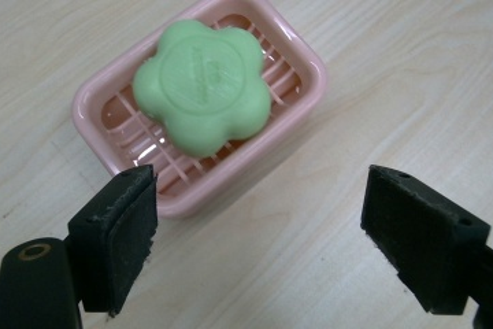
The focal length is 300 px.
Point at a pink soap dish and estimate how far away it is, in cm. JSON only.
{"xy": [128, 141], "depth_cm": 16.7}
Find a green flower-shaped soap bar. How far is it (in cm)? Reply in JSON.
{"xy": [200, 88], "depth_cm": 13.2}
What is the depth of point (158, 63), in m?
0.14
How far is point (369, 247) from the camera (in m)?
0.17
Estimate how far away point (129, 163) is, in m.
0.16
